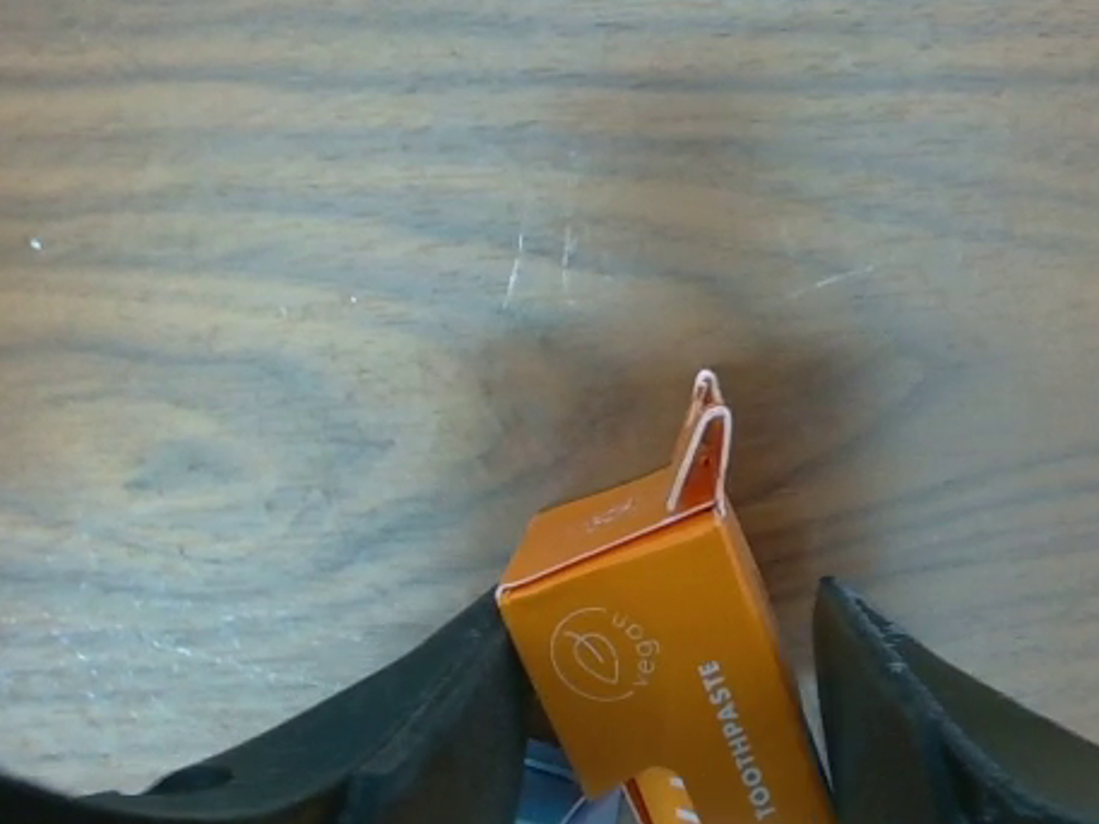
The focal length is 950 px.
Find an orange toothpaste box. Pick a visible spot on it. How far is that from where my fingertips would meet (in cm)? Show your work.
Where the fingertips would meet: at (673, 597), depth ≈ 14.9 cm
Orange toothpaste box: at (633, 606), depth ≈ 12.1 cm
Forward = object depth - fingertip depth = 12.1 - 14.9 = -2.8 cm
Right of the fingertips ≈ -0.5 cm
Down from the fingertips ≈ -0.2 cm
Total distance = sqrt(forward^2 + right^2 + down^2) = sqrt((-2.8)^2 + (-0.5)^2 + (-0.2)^2) = 2.9 cm
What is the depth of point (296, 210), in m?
0.14
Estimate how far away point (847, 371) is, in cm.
15.3
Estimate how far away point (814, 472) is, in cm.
15.7
